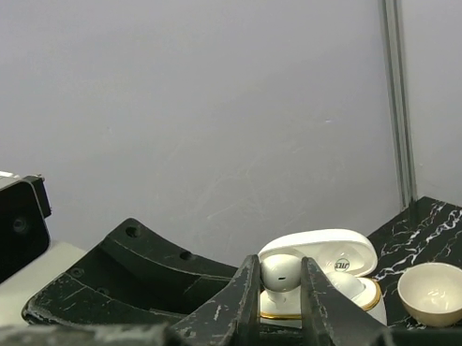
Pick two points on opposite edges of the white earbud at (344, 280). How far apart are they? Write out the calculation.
True size ~ 1.4 cm
Opposite edges: (332, 271), (359, 293)
Size in the image = sqrt((359 - 332)**2 + (293 - 271)**2) = 35 px
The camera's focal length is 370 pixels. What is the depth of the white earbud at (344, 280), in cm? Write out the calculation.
Distance = focal length * true size / size in the image = 370 * 1.4 / 35 = 14.8 cm
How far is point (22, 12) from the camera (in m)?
0.42
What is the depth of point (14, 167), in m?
0.47
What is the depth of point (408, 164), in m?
0.88
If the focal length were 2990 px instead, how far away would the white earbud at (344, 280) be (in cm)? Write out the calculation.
Distance = focal length * true size / size in the image = 2990 * 1.4 / 35 = 119.6 cm
